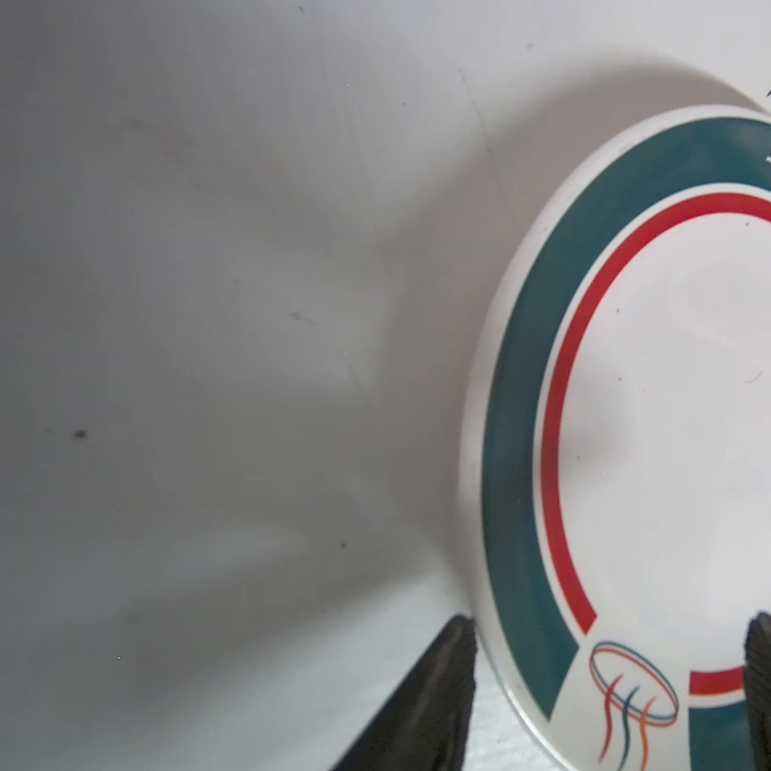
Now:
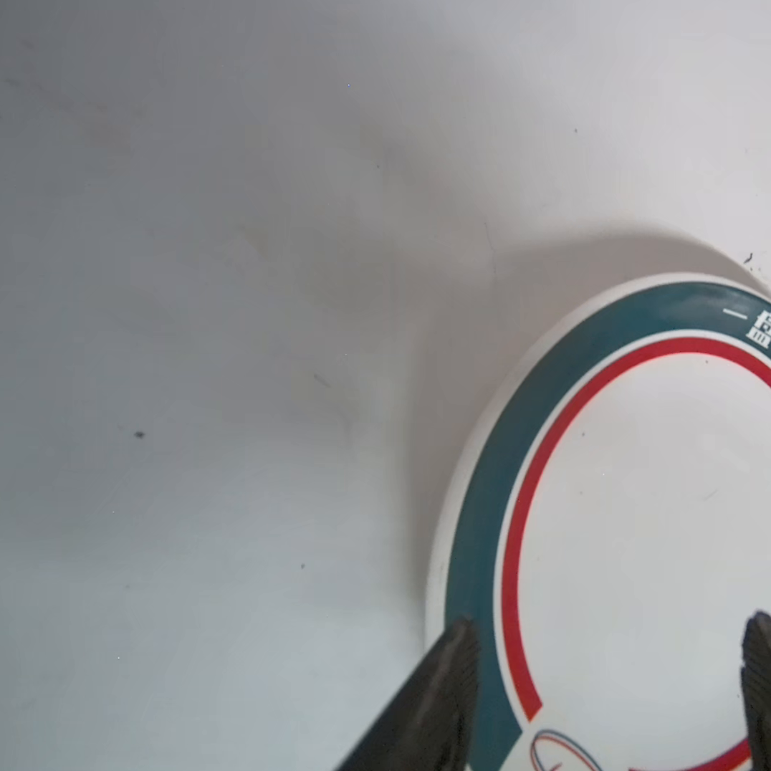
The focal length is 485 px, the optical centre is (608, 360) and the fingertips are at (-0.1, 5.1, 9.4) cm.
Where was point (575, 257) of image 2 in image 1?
[572, 105]
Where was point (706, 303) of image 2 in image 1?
[724, 145]
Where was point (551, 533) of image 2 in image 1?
[589, 444]
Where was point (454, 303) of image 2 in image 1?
[439, 186]
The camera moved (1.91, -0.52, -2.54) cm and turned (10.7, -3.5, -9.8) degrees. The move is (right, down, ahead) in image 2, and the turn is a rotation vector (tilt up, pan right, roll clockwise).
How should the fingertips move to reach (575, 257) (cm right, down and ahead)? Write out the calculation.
Match in image 1: (572, 105)
Lens distortion: small
Without the rotation = (572, 105) rotated by (-10.7, 3.5, 9.8) degrees = (636, 211)
Disparity in x = 636 - 575 = 61 px
Pixels from centre = 636 - 608 = 28 px
Depth = (focal length × move right - pixels from centre × move ahead) / disparity = (485 × 1.91 - 28 × (-2.54)) / 61 = (926.35 - (-71.12)) / 61 = 997.47 / 61 = 16.4 cm
Right of the camera ≈ -1.1 cm
Down from the camera ≈ -3.2 cm
From the fingertips = (right, down, depth) - fingertips = (-1.1, -3.2, 16.4) - (-0.1, 5.1, 9.4) = (-1.0, -8.3, 7.0) cm
Would closing now pinch that exact spot? no
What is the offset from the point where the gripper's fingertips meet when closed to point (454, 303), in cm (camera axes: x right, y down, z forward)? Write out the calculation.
Match in image 1: (439, 186)
Lens distortion: small
Without the rotation = (439, 186) rotated by (-10.7, 3.5, 9.8) degrees = (501, 263)
Disparity in x = 501 - 454 = 47 px
Pixels from centre = 501 - 608 = -107 px
Depth = (focal length × move right - pixels from centre × move ahead) / disparity = (485 × 1.91 - (-107) × (-2.54)) / 47 = (926.35 - 271.78) / 47 = 654.57 / 47 = 13.9 cm
Right of the camera = (x - centre x) × depth / focal length = (454 - 608) × 13.9 / 485 = -4.4 cm
Down from the camera = (y - centre y) × depth / focal length = (303 - 360) × 13.9 / 485 = -1.6 cm
From the fingertips = (right, down, depth) - fingertips = (-4.4, -1.6, 13.9) - (-0.1, 5.1, 9.4) = (-4.3, -6.7, 4.5) cm
Would closing now pinch that exact spot? no
